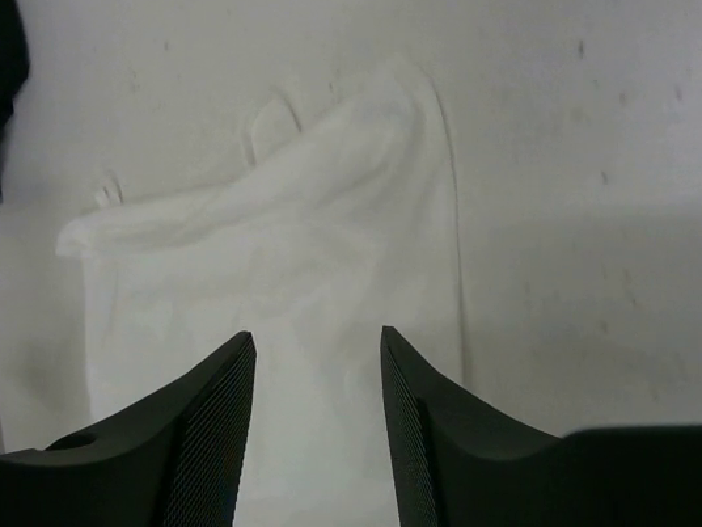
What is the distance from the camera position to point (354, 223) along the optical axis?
225 mm

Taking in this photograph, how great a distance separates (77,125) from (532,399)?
1.218 feet

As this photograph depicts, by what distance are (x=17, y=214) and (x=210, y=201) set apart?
0.32 metres

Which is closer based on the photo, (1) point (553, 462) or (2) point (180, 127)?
(1) point (553, 462)

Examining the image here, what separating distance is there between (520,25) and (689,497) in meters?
0.17

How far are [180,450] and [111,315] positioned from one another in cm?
34.7

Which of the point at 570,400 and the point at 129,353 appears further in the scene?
the point at 129,353

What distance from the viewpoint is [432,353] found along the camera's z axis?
0.21m

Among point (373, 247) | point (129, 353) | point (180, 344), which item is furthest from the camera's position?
point (129, 353)

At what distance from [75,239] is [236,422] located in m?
0.36

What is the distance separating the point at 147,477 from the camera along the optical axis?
0.198 feet

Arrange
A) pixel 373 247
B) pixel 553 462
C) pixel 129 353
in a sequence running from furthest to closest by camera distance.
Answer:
pixel 129 353 → pixel 373 247 → pixel 553 462

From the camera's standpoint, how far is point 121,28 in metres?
0.33

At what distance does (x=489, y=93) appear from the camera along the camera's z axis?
18.1cm

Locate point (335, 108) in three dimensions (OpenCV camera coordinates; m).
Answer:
(-0.007, -0.067, 0.225)

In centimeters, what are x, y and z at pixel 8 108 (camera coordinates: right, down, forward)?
(-31.2, -14.2, 45.7)

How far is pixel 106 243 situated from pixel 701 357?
363 millimetres

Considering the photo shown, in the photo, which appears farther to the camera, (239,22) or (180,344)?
(180,344)

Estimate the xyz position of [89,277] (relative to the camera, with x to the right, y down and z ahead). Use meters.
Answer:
(-0.208, 0.011, 0.401)

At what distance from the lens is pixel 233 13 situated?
0.26 metres

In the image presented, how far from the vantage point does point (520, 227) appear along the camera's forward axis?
7.05 inches

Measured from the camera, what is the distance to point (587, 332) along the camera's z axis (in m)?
0.17

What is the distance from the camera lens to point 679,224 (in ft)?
0.49
